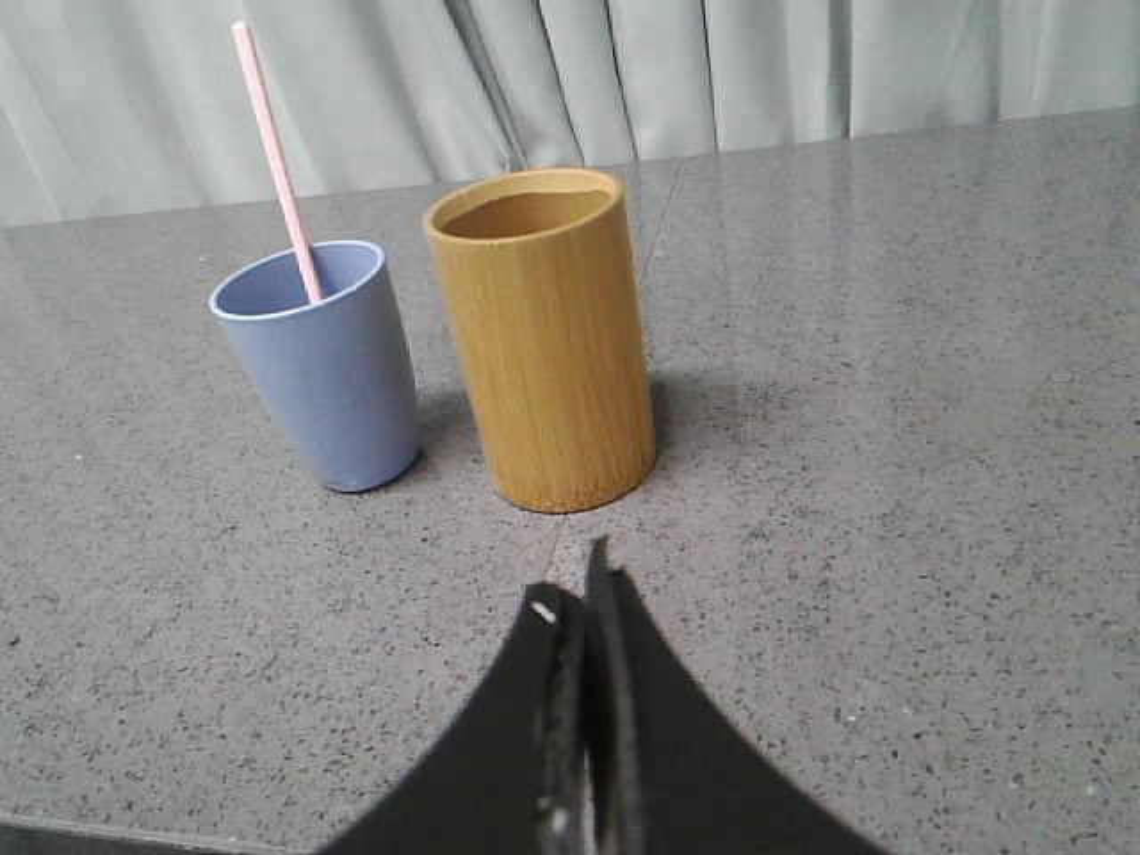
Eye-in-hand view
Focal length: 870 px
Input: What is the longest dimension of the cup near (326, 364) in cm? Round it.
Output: about 12 centimeters
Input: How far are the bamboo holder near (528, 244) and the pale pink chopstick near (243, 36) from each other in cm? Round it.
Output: about 16 centimeters
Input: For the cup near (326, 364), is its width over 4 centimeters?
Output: yes
